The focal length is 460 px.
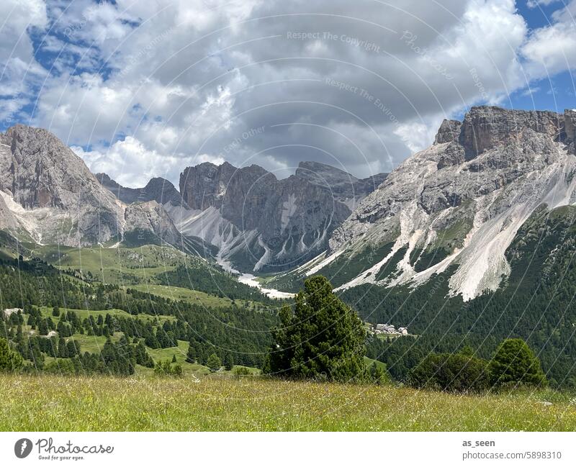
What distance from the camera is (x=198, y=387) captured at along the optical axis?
19156 mm

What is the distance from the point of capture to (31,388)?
16.6 m

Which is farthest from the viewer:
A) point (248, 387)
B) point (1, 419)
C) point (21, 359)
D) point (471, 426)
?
point (21, 359)

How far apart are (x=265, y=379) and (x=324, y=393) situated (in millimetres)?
9150

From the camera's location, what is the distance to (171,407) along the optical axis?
13133 mm

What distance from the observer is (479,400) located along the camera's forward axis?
59.1ft

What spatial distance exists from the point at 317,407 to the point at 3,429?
8.47 metres

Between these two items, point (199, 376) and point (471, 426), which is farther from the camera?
point (199, 376)

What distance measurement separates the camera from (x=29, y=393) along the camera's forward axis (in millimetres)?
14812

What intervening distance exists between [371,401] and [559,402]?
27.8 feet

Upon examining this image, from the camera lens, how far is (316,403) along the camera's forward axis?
15328 mm

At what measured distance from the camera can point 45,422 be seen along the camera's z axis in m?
10.6

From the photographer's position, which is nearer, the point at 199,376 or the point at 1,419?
the point at 1,419

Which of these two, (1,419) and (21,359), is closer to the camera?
(1,419)

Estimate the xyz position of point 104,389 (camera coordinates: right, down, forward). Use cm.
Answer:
(-672, 570, 1672)

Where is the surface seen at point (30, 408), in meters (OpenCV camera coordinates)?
(-6.72, 4.57, 11.96)

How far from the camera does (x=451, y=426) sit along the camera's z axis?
41.4 ft

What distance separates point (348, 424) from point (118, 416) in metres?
5.97

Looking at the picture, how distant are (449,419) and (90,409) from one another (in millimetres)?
10101

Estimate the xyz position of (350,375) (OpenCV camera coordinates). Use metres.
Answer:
(4.52, 10.30, 33.25)

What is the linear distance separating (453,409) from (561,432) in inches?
140

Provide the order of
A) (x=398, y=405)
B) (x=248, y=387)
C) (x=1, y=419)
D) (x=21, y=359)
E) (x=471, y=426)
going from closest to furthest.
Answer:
1. (x=1, y=419)
2. (x=471, y=426)
3. (x=398, y=405)
4. (x=248, y=387)
5. (x=21, y=359)

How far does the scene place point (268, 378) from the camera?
96.5 feet
